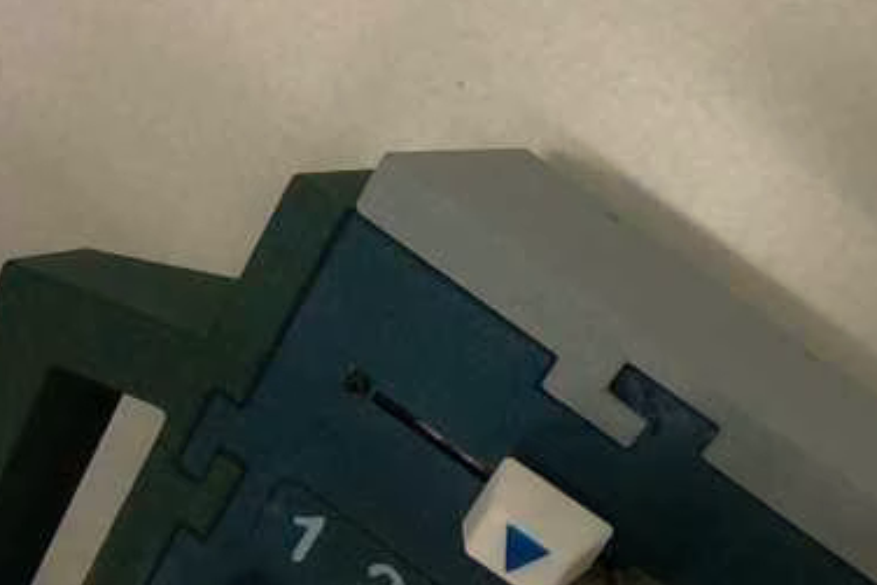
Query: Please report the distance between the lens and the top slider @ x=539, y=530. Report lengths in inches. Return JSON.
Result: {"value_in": 5.5}
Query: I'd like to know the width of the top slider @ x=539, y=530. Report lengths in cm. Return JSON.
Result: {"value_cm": 1.8}
